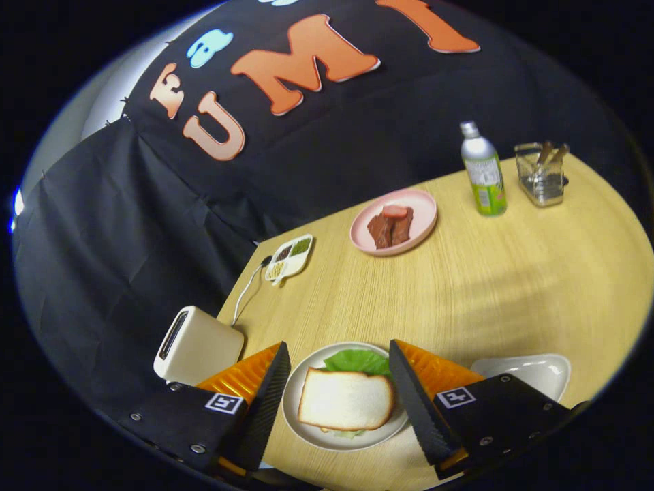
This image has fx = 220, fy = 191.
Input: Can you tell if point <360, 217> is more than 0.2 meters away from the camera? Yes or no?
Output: yes
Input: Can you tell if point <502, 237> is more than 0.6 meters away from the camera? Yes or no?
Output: no
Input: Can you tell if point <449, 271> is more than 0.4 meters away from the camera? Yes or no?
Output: no
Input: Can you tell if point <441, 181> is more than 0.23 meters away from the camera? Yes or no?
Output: yes
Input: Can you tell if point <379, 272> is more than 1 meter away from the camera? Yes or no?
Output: no
